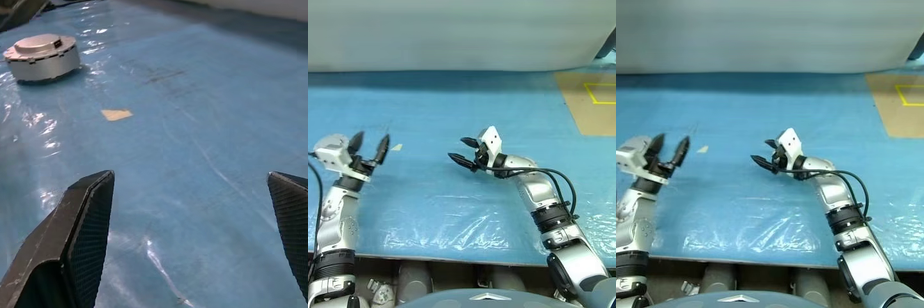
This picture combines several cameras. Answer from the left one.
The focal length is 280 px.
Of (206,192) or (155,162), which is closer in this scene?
(206,192)

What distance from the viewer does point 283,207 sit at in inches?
3.59

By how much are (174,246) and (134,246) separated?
23mm

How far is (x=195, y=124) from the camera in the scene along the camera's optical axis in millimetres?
251

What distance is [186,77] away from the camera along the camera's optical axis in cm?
34.0

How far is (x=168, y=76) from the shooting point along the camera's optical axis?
34.7cm

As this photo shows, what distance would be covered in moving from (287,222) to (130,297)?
0.088 metres

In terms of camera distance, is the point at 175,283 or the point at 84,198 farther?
the point at 175,283

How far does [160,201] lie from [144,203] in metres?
0.011

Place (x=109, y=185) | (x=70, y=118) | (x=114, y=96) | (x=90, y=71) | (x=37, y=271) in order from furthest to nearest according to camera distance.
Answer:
(x=90, y=71)
(x=114, y=96)
(x=70, y=118)
(x=109, y=185)
(x=37, y=271)

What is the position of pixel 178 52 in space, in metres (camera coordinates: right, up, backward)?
(0.037, 0.155, -0.419)

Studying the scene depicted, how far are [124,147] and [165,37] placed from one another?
0.326 metres

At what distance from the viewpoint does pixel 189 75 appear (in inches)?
13.49

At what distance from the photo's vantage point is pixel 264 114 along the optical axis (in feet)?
0.835

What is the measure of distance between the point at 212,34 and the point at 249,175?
360 mm

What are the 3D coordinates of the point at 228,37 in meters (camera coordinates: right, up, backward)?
(0.125, 0.195, -0.455)

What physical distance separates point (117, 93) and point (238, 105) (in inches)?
5.42

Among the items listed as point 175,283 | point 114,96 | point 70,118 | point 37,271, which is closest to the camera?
point 37,271

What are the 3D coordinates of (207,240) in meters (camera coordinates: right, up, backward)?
(0.030, -0.050, -0.156)

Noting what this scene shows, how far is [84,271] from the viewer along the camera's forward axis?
0.068m

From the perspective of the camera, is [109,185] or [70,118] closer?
[109,185]

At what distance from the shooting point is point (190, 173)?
0.661ft

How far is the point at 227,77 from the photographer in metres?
0.329
